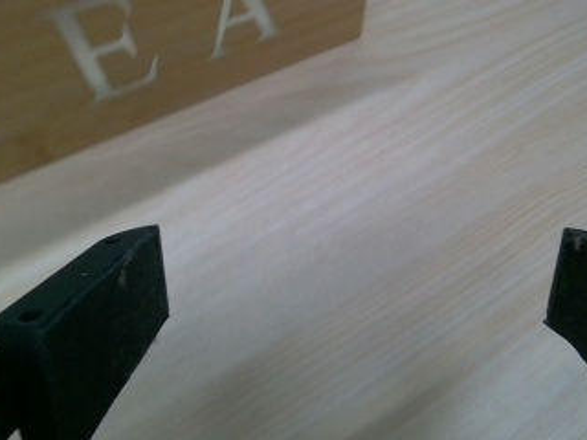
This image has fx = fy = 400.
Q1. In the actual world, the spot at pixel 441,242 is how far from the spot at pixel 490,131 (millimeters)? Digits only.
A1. 63

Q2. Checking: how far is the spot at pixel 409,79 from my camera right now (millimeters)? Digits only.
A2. 184

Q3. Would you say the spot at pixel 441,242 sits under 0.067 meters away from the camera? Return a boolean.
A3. false

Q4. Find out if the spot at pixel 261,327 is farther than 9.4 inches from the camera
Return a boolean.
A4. false

